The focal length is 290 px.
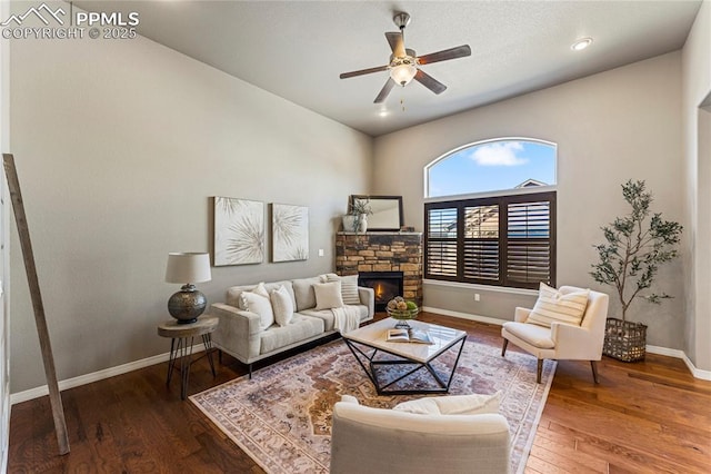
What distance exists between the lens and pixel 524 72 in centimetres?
381

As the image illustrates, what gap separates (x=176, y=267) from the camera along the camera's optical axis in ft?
8.92

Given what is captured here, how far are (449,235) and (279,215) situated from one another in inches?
118

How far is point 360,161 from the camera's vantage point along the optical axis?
19.8ft

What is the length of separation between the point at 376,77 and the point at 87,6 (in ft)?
9.91

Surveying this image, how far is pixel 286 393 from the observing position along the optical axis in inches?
104

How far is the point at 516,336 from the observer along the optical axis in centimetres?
310

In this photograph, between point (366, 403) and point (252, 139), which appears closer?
point (366, 403)

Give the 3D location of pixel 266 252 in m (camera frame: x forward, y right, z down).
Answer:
(4.31, -1.32, 0.22)

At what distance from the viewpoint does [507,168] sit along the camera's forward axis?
4.70m

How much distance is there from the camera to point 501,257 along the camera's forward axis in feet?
15.3

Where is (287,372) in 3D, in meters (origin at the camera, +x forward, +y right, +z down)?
(3.04, -0.71, 1.41)

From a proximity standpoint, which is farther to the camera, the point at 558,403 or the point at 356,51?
the point at 356,51

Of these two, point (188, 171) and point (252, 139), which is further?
point (252, 139)

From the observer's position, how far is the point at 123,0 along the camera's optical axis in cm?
267

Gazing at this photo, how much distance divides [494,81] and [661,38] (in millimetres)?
1634

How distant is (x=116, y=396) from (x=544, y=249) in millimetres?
5343

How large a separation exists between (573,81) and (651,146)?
4.22 feet

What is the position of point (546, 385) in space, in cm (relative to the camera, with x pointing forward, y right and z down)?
(277, 181, 141)

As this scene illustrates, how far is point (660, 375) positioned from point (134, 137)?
19.6 feet

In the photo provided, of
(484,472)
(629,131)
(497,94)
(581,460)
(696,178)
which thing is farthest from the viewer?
(497,94)

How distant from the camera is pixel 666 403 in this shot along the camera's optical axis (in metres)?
2.47

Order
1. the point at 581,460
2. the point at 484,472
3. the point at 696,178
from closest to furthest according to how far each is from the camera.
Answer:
the point at 484,472 → the point at 581,460 → the point at 696,178
